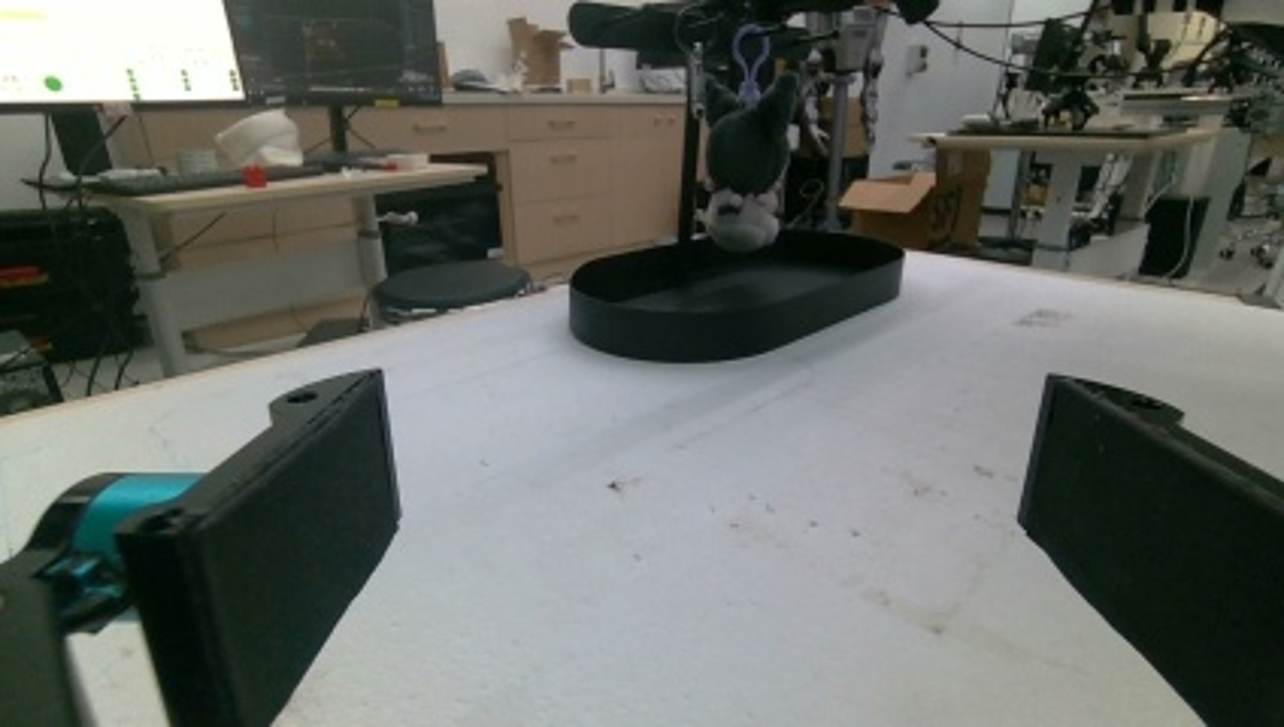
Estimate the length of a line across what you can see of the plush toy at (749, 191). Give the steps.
Physical size: about 10.7 cm
Edge pixels: (748, 250), (752, 101)
Apparent size = sqrt((752 - 748)^2 + (250 - 101)^2) = 149 px
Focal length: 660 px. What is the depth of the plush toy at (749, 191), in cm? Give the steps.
Depth = focal length * physical size / apparent size = 660 * 10.7 / 149 = 47.4 cm
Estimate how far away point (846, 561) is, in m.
0.209
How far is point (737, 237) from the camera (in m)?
0.501
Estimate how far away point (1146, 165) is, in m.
2.391
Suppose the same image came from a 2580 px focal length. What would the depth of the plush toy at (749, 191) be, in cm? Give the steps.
Depth = focal length * physical size / apparent size = 2580 * 10.7 / 149 = 185.3 cm
